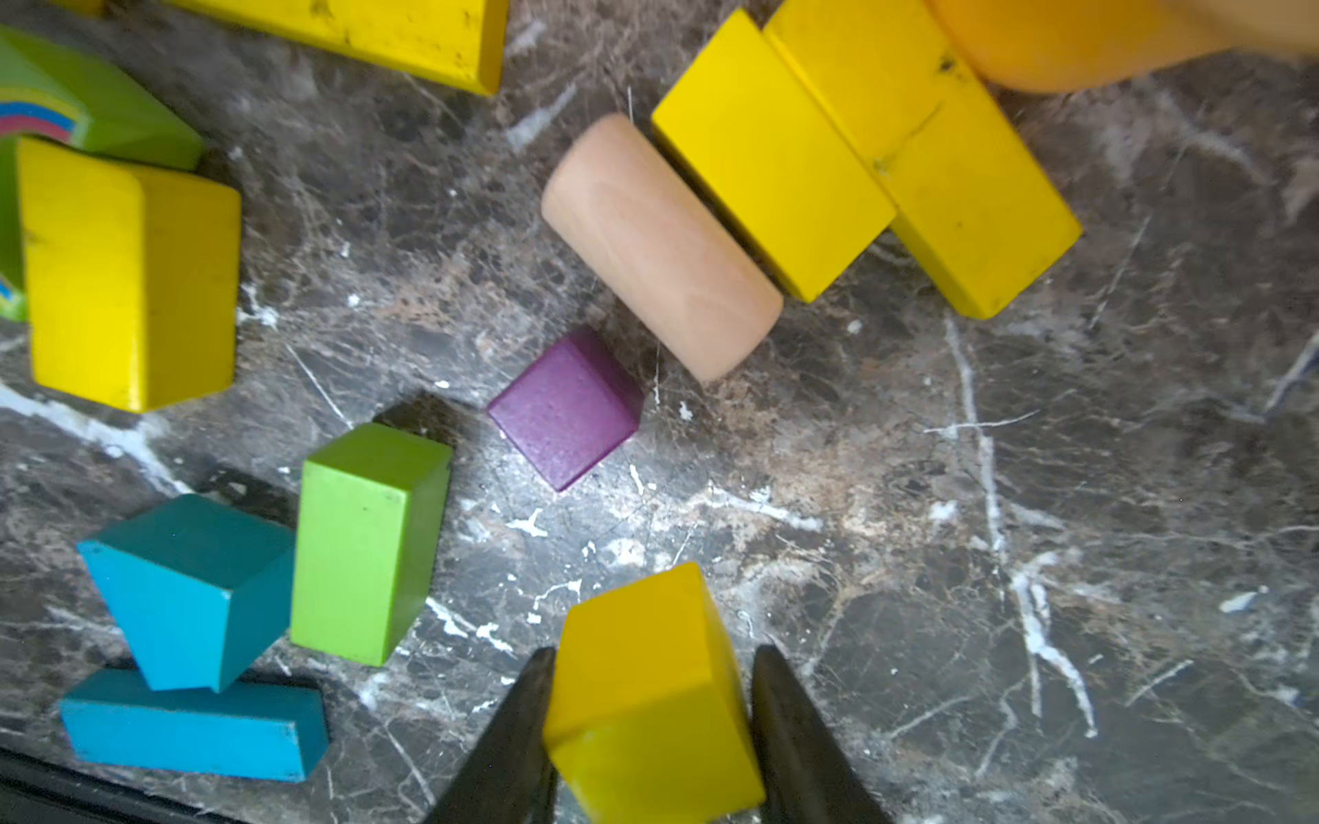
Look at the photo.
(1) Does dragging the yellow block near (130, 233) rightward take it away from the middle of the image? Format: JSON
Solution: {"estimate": "no"}
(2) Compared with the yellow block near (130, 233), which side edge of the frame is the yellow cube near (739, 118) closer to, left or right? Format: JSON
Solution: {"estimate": "right"}
